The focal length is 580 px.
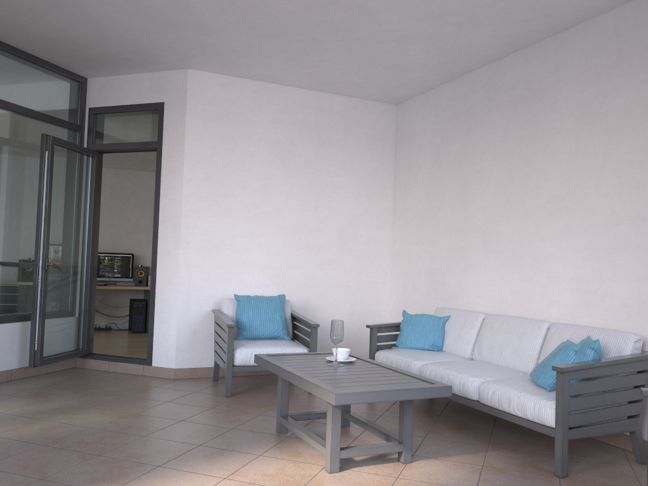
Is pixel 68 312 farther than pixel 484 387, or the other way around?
pixel 68 312

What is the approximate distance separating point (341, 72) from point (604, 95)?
7.69 feet

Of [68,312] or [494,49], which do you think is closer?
[494,49]

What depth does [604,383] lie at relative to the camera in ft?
10.7

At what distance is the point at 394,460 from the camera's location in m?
3.31

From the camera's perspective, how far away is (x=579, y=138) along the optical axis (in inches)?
162

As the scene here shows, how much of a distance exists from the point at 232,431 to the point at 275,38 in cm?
300

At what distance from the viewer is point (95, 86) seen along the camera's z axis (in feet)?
19.1

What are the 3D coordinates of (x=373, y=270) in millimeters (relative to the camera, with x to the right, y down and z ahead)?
(531, 292, 6241)

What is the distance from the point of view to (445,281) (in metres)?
5.45

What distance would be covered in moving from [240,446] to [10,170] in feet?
10.9

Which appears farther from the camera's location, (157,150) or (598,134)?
(157,150)

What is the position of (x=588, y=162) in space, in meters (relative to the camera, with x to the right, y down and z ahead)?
(1.84, -0.56, 4.04)

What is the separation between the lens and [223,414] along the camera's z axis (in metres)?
4.18

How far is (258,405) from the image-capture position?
176 inches

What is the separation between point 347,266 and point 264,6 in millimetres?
2878

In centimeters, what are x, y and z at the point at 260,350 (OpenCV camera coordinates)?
(-53, 90, 483)

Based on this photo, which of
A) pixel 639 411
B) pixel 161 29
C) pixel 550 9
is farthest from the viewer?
pixel 161 29

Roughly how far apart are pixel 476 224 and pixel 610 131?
4.77 ft

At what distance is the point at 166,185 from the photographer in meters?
5.47

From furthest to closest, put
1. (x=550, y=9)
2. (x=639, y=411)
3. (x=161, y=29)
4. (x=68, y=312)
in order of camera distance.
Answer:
(x=68, y=312), (x=161, y=29), (x=550, y=9), (x=639, y=411)

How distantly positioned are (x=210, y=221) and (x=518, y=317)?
9.51 ft

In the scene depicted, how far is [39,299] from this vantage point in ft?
16.4
